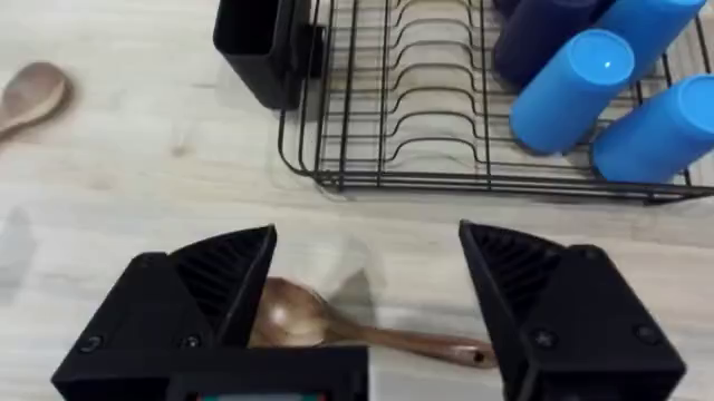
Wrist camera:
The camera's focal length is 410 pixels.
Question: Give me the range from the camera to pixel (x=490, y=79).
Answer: Roughly 45.0 cm

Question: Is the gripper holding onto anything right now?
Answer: No, its jaws are open and don't appear to be gripping anything.

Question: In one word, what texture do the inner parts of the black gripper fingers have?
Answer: Ridged

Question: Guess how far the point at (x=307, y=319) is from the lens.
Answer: Roughly 37.0 cm

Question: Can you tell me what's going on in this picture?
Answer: An open black gripper is over a wooden spoon on a pale wood-grain surface, with another wooden spoon to the left and a black wire dish rack holding blue cups behind.

